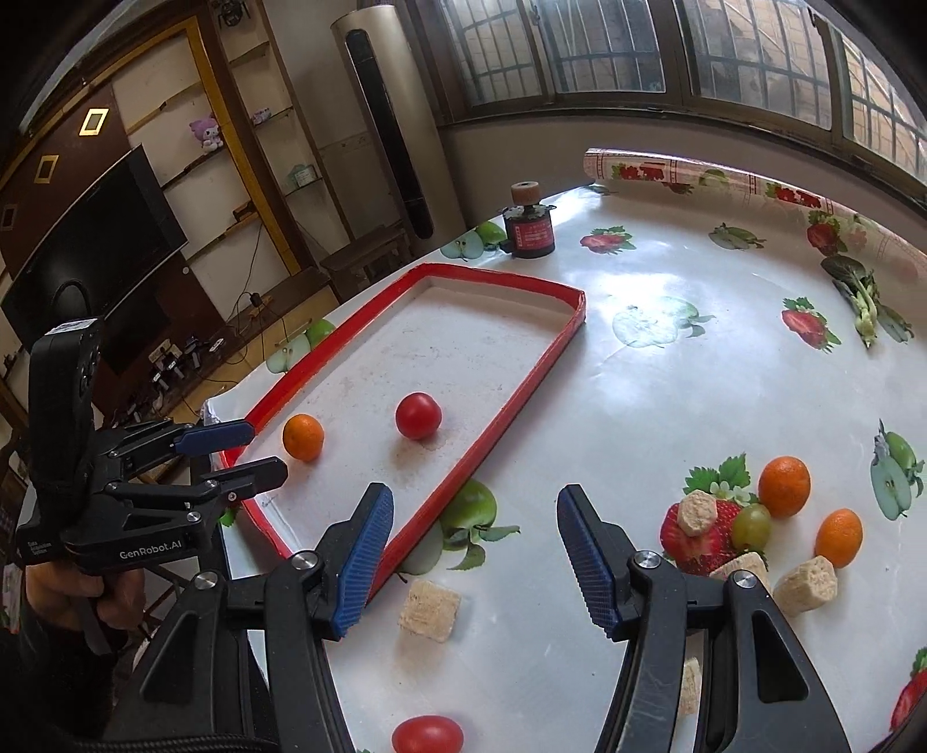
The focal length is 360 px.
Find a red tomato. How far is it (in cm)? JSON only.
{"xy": [416, 414], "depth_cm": 24.1}
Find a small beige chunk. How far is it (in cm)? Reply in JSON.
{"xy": [429, 613], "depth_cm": 15.3}
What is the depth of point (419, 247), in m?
1.990
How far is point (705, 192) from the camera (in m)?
0.407
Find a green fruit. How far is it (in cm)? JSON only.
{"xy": [751, 529], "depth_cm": 13.6}
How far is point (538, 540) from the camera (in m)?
0.189
